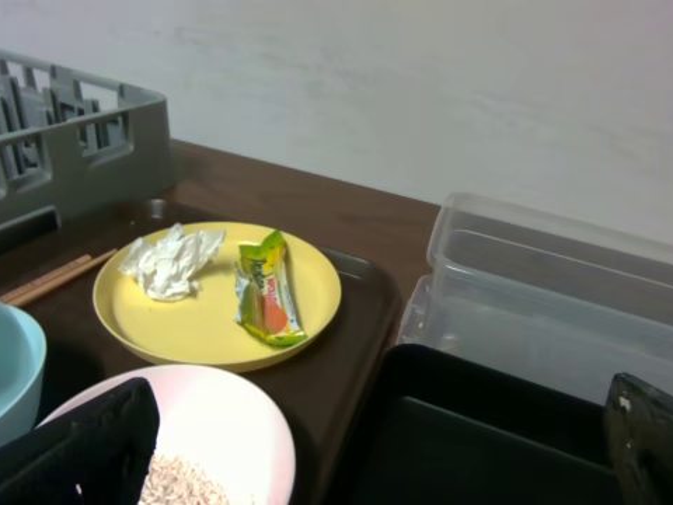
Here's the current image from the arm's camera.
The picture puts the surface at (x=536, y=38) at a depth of 48.4 cm.
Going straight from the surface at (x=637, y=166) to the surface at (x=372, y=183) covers 32.7 cm.
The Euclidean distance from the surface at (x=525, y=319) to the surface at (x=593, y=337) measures 6.6 cm.
